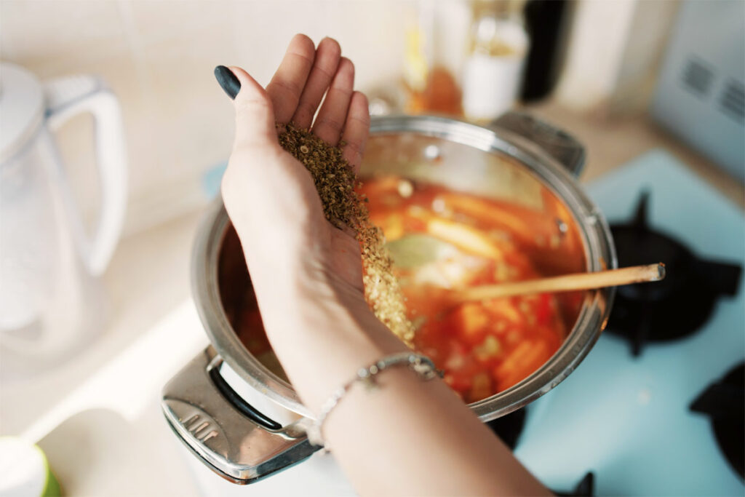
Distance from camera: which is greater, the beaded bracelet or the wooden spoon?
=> wooden spoon
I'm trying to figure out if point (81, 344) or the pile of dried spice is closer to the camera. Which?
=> pile of dried spice
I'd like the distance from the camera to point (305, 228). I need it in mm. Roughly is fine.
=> 358
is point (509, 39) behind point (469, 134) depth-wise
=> yes
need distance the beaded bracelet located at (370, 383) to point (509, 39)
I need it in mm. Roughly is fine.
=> 457
